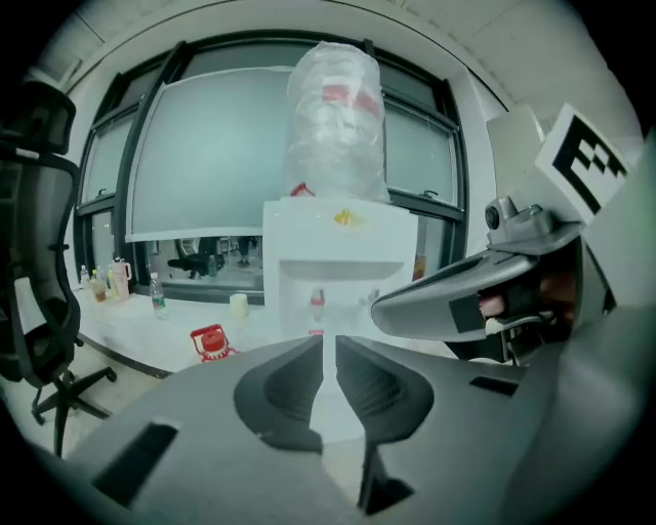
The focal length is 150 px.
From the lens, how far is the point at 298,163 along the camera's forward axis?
0.986ft

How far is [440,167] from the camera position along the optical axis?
38.64 inches

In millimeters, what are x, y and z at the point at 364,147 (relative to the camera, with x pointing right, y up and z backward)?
(79, 251, -291)

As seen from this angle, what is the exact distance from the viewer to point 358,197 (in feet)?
1.139

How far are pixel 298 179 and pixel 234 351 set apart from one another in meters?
0.467

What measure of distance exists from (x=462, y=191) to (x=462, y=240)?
0.422 metres

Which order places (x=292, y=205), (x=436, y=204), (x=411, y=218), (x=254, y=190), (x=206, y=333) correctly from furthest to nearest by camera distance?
(x=436, y=204)
(x=254, y=190)
(x=206, y=333)
(x=411, y=218)
(x=292, y=205)

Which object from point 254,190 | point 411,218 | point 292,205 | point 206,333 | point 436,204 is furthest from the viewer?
point 436,204

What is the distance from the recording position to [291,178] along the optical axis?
0.330 meters

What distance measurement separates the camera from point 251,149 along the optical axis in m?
0.713

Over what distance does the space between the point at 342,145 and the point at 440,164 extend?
125.6 centimetres

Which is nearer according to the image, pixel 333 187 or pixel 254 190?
pixel 333 187

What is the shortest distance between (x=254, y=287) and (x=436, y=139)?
1794 millimetres

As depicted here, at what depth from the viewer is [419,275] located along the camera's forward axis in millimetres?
1416

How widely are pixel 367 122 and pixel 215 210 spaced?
85.7cm

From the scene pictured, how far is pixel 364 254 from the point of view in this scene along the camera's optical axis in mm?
271

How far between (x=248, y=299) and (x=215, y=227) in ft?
1.488

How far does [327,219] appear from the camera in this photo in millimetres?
248

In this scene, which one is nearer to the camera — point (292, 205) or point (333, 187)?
point (292, 205)

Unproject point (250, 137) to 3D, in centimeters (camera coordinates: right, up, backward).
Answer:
(-45.0, 71.4, -69.8)

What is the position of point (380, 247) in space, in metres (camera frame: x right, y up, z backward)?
(0.096, 0.025, -0.274)

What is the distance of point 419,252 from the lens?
4.555 ft

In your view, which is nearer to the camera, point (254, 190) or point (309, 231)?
point (309, 231)
